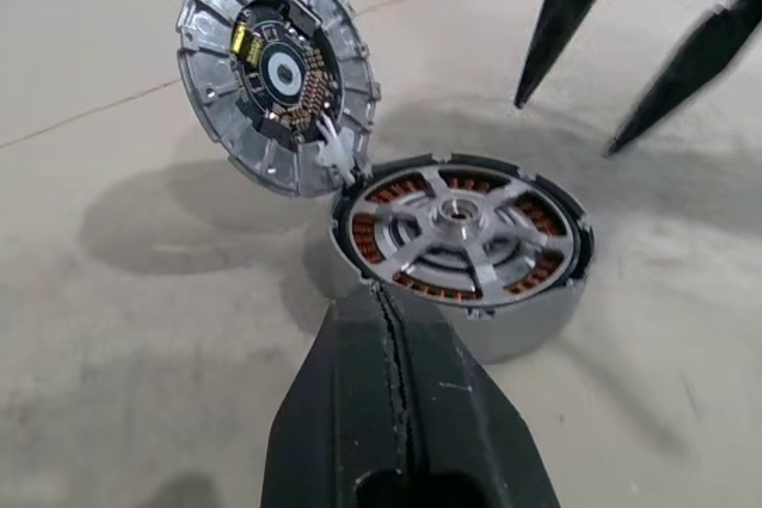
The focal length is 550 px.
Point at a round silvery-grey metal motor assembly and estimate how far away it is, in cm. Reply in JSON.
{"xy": [482, 237], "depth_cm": 19.1}
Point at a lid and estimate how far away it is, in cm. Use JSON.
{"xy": [272, 56], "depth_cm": 18.9}
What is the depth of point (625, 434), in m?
0.164
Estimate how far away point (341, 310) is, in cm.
8.4
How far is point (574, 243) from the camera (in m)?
0.191
